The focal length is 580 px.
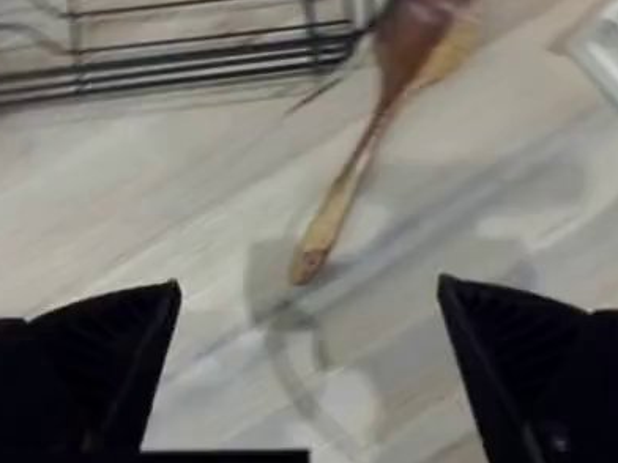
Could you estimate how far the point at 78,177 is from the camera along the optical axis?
41.5 centimetres

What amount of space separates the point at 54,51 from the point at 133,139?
0.09m

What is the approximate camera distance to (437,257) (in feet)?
1.34

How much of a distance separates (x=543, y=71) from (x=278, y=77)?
0.623 ft

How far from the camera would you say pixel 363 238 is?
41.1 cm

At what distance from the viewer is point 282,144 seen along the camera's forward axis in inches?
16.36

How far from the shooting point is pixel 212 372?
1.330 feet

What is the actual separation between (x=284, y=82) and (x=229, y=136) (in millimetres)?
56

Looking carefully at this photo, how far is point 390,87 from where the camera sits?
1.351ft

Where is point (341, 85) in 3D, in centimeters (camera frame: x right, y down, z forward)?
(2.3, -10.5, 41.8)

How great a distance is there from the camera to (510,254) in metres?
0.41

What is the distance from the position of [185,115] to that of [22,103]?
0.12m

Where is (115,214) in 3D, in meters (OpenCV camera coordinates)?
(-0.139, -0.012, 0.413)

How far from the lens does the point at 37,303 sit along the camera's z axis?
1.345 feet

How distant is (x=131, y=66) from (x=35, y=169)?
102mm

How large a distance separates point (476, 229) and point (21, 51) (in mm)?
355

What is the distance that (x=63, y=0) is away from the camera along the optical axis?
42.3cm

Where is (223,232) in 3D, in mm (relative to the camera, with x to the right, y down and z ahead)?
(-61, 1, 412)
